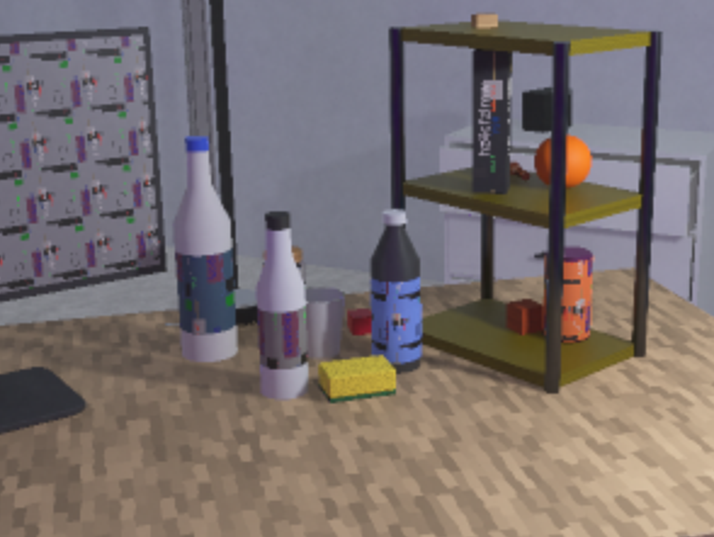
depth difference (the box at (491,122) farther than the surface at (452,467)) - 23 centimetres
straight-line distance the surface at (30,372) to the can at (574,295) - 72 centimetres
direct distance the cup at (324,321)–the box at (491,122) - 35 centimetres
